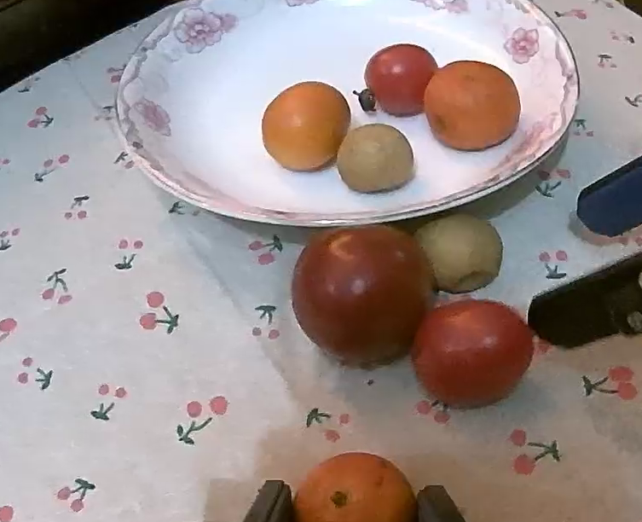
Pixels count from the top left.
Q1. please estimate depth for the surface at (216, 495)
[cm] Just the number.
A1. 17.3

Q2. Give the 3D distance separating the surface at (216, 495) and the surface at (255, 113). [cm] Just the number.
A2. 15.8

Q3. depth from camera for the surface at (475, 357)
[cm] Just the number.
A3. 16.6

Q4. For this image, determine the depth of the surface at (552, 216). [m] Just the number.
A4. 0.223

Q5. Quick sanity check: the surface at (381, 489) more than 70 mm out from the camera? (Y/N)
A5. Y

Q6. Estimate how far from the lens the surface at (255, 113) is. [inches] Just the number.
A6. 10.4

